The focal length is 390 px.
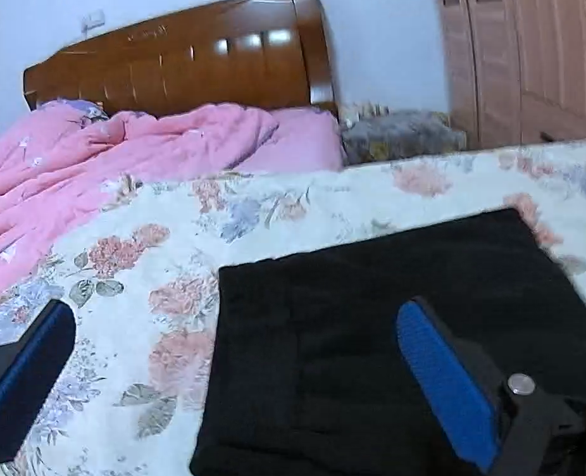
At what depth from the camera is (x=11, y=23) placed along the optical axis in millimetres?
1709

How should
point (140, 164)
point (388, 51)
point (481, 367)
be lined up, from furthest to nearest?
point (388, 51), point (140, 164), point (481, 367)

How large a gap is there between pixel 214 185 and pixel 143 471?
52.3cm

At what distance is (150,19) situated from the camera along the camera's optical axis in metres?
1.680

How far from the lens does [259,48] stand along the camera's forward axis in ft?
5.490

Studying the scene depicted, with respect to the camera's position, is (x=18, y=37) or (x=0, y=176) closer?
(x=0, y=176)

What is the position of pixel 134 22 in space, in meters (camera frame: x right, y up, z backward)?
(-0.831, 1.155, -1.734)

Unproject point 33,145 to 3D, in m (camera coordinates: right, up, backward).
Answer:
(-1.060, 0.362, -1.307)

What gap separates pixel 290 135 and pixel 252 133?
0.460 feet

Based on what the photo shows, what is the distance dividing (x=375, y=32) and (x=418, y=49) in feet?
0.778

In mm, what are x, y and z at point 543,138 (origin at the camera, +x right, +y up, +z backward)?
(772, 268, -979)

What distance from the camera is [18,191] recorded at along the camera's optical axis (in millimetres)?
939

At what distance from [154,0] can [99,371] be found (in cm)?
200.8

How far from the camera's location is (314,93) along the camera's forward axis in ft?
5.829

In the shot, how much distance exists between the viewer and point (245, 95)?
68.61 inches

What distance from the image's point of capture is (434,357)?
3.70 inches

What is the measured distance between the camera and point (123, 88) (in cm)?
178.3

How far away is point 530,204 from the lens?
45.7 cm

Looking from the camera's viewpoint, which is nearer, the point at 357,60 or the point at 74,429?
the point at 74,429

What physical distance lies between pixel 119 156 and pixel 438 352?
1222 mm

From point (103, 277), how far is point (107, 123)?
1.193 m

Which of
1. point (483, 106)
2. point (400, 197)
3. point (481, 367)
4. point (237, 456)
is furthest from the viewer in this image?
point (483, 106)
